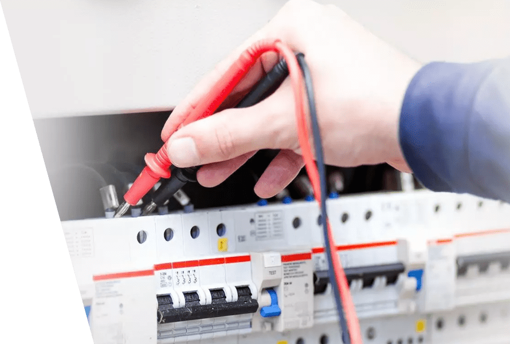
* **the black breaker toggle at (x=206, y=309) depth (from camera):** 24.3 inches.
* **the spot at (x=129, y=30) depth estimate:** 21.9 inches.
* **camera depth of the spot at (x=226, y=289):** 25.0 inches.
